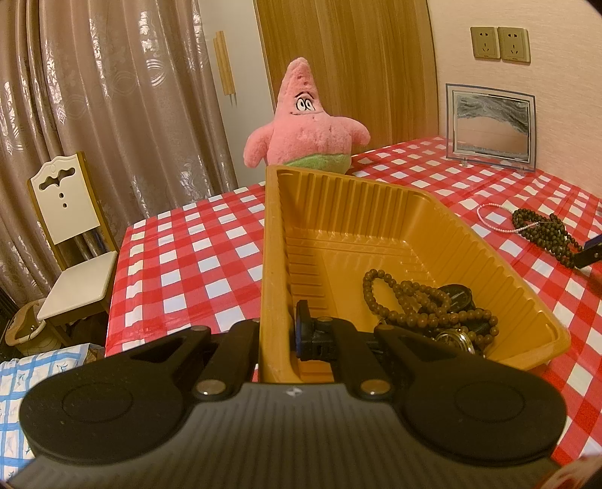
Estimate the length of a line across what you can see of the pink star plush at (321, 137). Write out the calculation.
Actual span ≈ 16.4 cm
Endpoints: (274, 112), (352, 154)
Apparent span = √((352 - 274)² + (154 - 112)²) = 89 px
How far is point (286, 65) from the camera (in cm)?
49.1
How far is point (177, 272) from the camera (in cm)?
34.4
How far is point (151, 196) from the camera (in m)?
1.275
